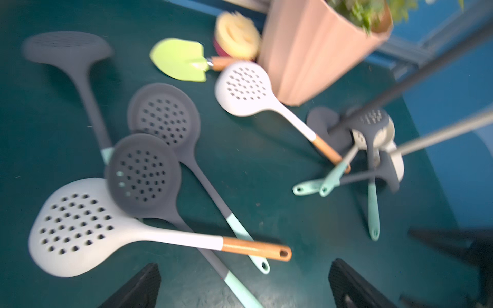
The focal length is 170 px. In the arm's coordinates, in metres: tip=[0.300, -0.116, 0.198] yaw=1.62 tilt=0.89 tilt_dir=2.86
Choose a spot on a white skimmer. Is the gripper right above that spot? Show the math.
White skimmer: pixel (79, 226)
Where the gripper would land: (201, 249)
Offset right in the picture ≈ -0.133 m
Offset up in the picture ≈ 0.025 m
Picture right, in the arm's axes = (cos(yaw), sin(yaw)) = (cos(1.62), sin(1.62)) = (-0.049, 0.999)
Picture up, in the arm's axes = (-sin(yaw), cos(yaw)) = (-0.999, -0.049)
Move = offset right × picture right + offset up × picture up = -0.133 × (-0.049, 0.999) + 0.025 × (-0.999, -0.049) = (-0.018, -0.134) m
Target = tip + move = (0.300, -0.116) + (-0.018, -0.134) = (0.282, -0.250) m
Distance to move = √((-0.018)² + (-0.134)²) = 0.135 m
Lined up (within 0.02 m)? 0.135 ≥ 0.02, so no
